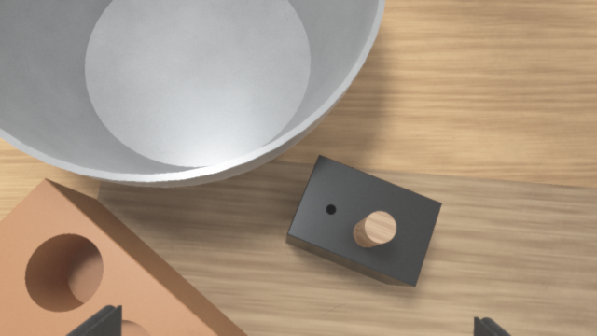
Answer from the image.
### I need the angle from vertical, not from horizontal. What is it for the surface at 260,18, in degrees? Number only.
90

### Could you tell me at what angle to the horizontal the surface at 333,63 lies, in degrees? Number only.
70

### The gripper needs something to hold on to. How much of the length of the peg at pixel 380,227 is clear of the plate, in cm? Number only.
2.7

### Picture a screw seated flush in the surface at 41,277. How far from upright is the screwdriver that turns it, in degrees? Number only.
90

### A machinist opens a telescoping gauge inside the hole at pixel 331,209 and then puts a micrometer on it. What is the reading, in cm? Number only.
0.5

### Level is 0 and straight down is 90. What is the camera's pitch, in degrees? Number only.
76

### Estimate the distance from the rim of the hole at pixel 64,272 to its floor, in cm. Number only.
3.7

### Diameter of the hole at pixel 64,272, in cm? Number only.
3.2

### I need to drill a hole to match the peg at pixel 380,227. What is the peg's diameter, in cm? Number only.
1.2

